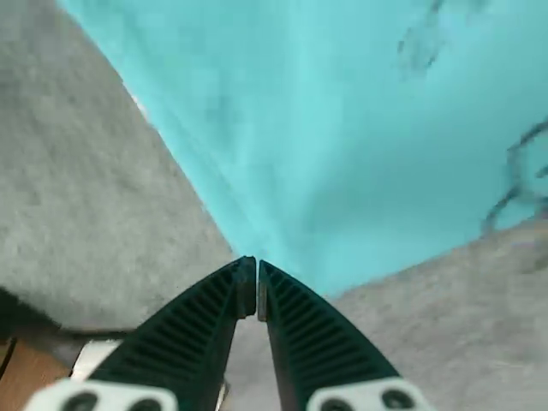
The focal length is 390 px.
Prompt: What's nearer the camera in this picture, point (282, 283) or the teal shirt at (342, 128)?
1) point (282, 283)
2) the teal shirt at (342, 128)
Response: 1

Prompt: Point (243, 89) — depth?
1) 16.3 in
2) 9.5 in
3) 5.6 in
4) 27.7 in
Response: 3

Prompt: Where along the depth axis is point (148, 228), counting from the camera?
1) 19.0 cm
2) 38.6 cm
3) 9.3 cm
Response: 1

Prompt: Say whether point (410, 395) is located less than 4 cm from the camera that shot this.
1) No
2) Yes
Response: 1

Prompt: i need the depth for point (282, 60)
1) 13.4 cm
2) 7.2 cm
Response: 1

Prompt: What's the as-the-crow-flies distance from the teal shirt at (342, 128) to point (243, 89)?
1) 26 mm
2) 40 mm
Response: 2

